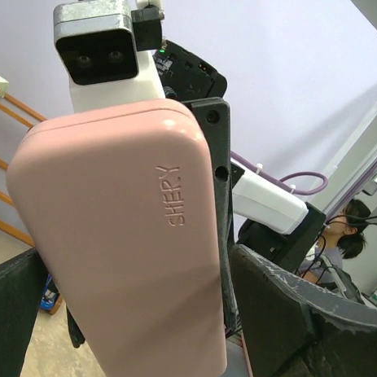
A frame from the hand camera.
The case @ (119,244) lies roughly 3.4 cm from the fingertips.
